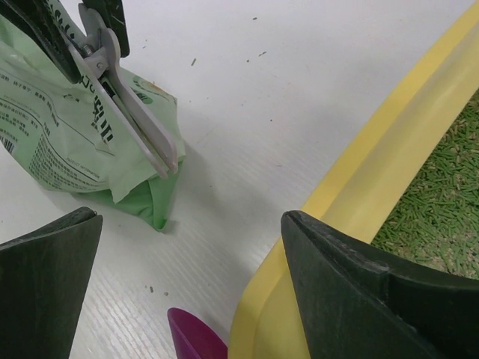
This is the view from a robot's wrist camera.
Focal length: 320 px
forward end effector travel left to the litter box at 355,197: 6 millimetres
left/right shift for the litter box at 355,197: 76 millimetres right
